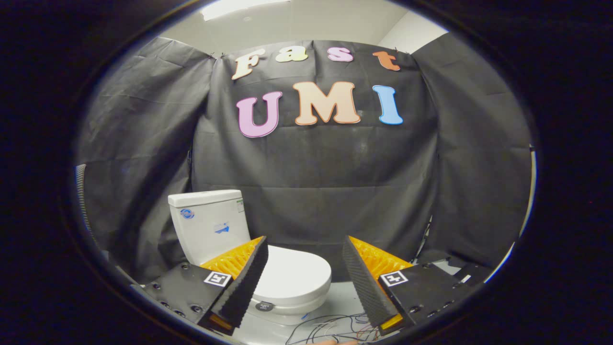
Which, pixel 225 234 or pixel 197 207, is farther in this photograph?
pixel 225 234

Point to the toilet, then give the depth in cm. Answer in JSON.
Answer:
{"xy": [211, 225], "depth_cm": 53.0}

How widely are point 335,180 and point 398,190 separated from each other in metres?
0.371

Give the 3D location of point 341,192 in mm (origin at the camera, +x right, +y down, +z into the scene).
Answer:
(158, 82, 793)

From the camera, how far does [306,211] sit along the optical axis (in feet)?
2.643

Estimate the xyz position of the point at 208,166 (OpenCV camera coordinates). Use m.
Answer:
(-0.617, -0.082, 0.802)

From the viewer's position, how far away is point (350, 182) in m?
0.787

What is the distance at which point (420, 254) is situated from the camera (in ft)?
2.521

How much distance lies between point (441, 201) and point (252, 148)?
3.866 feet

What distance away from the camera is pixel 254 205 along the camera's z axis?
811mm

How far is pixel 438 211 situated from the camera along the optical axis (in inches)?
28.15

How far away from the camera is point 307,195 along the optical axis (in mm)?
799

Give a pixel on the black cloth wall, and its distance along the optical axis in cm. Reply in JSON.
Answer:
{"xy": [335, 167], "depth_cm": 78.1}

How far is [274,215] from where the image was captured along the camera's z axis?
812 mm

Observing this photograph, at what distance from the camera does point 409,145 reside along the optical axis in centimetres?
75.1

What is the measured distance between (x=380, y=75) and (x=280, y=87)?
2.056ft

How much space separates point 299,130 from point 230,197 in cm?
50.1

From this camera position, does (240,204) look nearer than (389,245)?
Yes

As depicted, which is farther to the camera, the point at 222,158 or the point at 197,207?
the point at 222,158
